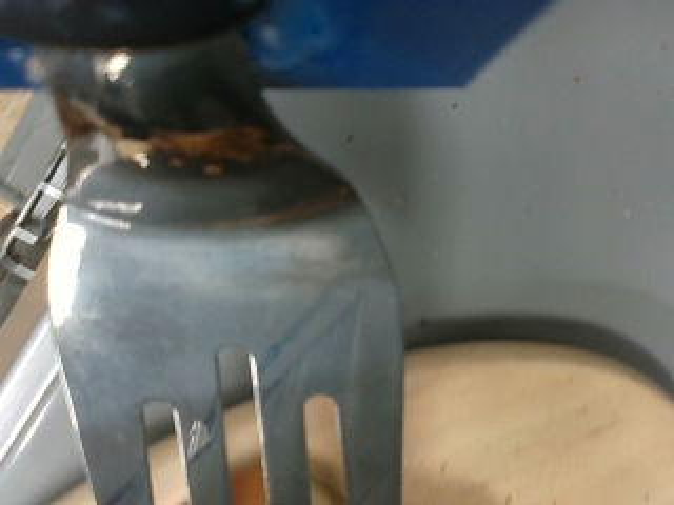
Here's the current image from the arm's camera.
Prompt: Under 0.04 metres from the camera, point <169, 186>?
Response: No.

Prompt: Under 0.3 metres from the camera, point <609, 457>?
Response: Yes.

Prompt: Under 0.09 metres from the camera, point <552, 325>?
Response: No.

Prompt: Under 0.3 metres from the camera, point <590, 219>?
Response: Yes.

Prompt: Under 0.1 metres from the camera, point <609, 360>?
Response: No.

